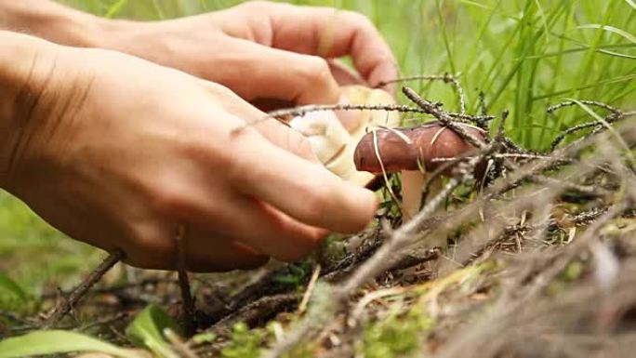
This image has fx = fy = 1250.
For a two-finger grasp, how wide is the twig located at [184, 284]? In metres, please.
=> About 0.005 metres.
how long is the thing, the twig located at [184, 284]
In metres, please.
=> About 0.051 metres.
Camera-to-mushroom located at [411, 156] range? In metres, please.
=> About 0.565 metres.
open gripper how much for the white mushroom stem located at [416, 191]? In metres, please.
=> About 0.016 metres.
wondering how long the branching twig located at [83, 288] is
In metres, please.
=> About 0.051 metres.
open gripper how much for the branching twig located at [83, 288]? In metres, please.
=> About 0.005 metres.
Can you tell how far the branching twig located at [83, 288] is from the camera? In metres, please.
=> About 0.581 metres.
